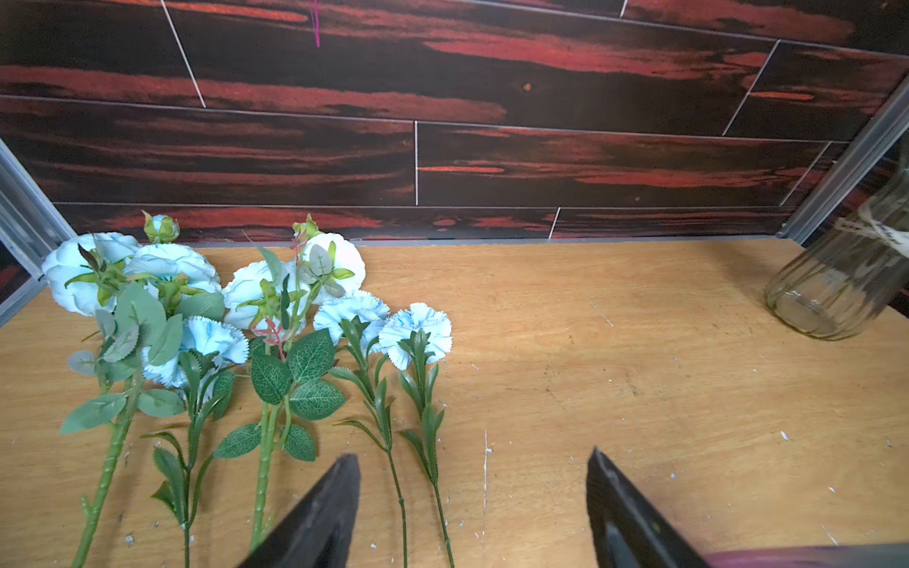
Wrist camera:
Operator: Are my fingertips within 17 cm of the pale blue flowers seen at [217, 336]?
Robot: Nope
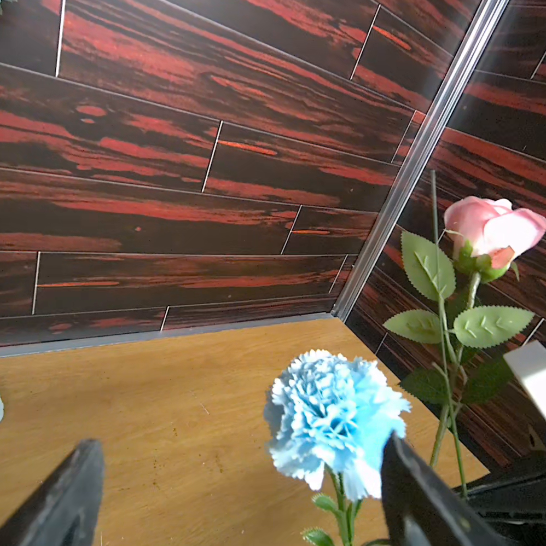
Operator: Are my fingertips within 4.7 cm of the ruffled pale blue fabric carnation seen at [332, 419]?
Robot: Nope
